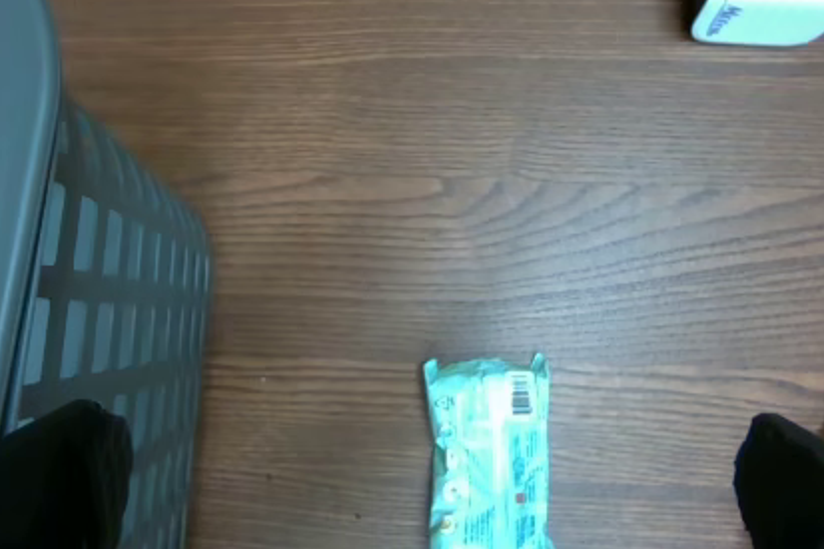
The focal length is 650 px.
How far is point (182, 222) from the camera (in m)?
0.347
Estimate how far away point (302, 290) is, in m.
0.428
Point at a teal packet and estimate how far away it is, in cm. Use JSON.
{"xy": [489, 392], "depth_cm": 39.4}
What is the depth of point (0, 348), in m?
0.150
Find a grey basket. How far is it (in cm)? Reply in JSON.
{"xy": [0, 268], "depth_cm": 15.2}
